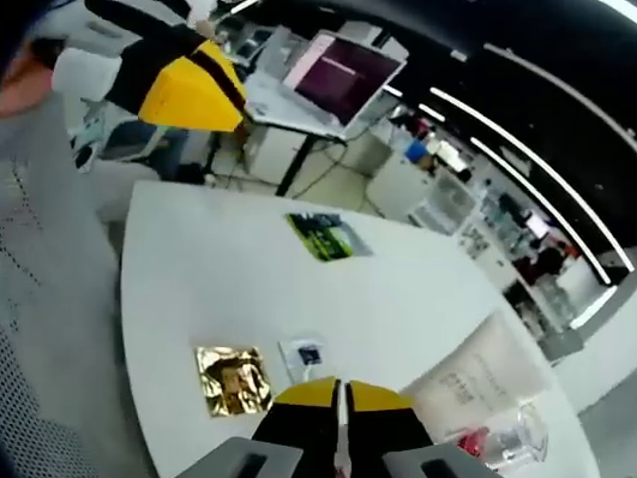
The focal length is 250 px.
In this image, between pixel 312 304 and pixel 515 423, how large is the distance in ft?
0.861

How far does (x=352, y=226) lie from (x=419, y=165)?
2565mm

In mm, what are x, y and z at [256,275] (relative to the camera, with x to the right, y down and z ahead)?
(-78, 44, 306)

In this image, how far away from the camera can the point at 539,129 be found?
263.6 centimetres

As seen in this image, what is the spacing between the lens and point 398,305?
0.409 m

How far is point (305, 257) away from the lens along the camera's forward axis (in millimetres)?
383

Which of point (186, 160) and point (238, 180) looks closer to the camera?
point (186, 160)

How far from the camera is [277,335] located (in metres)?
0.255

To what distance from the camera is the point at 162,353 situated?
0.176 meters

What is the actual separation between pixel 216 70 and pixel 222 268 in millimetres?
225

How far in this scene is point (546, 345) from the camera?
1.294 m

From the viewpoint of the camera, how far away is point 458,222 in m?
1.765

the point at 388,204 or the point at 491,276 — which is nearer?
the point at 491,276

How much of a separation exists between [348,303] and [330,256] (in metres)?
0.094

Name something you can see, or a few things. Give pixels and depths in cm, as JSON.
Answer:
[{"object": "dark label", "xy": [304, 356], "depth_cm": 24.8}, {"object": "counter", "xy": [210, 264], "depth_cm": 28.3}]

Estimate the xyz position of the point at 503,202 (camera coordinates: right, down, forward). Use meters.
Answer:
(3.867, -0.882, 4.330)

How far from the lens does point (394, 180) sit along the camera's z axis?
282.3cm
